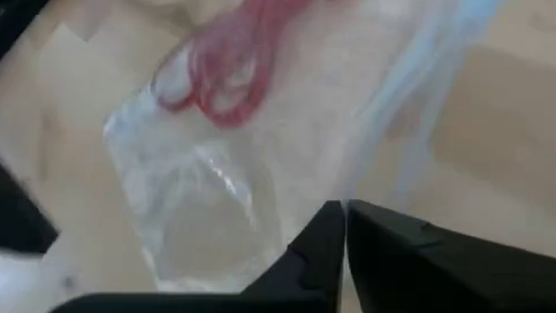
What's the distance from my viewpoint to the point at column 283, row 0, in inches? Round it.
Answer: The depth is 7 inches.
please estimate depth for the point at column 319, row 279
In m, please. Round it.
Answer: Roughly 0.06 metres from the viewpoint.
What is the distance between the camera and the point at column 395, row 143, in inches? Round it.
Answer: The point at column 395, row 143 sits about 5 inches away.
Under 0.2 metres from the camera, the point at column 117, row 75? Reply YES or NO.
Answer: NO.
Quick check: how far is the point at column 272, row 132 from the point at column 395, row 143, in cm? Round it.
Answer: About 5 centimetres apart.
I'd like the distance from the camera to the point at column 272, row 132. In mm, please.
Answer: Roughly 157 millimetres.
